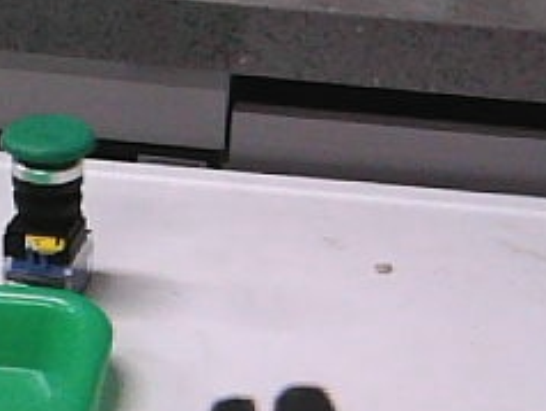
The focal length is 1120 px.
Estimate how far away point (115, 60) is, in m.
0.599
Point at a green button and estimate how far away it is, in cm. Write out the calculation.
Position in the image: (42, 138)
Edge pixels: (1, 141), (95, 141)
Span in pixels = 95 - 1 = 94 px
Actual span ≈ 3.8 cm
Depth = focal length * actual span / span in pixels = 1120 * 3.8 / 94 = 45.3 cm
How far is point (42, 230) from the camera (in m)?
0.472
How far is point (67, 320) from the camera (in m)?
0.441
